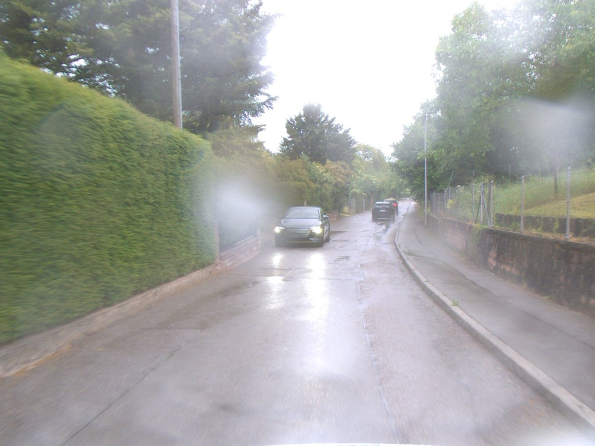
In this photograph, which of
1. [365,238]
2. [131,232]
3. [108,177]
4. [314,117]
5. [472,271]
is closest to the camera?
[108,177]

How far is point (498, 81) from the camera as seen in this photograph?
23.2 m

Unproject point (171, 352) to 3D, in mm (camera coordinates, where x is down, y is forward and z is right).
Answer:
(1371, 6837, -1393)

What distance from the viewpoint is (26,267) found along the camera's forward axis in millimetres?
5979

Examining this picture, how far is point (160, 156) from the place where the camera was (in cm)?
1001

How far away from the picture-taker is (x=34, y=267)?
6178 millimetres

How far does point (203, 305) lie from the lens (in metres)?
10.0

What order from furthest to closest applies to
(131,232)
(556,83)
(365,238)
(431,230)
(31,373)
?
1. (431,230)
2. (365,238)
3. (556,83)
4. (131,232)
5. (31,373)

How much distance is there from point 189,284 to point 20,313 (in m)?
5.99

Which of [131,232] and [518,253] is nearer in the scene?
[131,232]

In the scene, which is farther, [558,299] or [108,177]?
[558,299]

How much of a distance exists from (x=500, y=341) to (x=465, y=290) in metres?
4.26

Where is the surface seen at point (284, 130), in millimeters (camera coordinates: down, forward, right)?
(-6571, 45234, -915)

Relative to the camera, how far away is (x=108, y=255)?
7882 millimetres

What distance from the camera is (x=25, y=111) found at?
18.6ft

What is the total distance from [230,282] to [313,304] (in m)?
3.00

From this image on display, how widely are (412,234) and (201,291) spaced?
18142 millimetres

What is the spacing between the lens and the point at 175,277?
11233 millimetres

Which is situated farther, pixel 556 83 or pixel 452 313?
pixel 556 83

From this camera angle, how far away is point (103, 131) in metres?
7.61

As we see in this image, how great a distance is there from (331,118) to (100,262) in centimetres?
4009

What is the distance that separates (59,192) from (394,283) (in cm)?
820

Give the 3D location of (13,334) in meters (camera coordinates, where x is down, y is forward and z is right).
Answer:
(1.00, 5.86, -2.67)
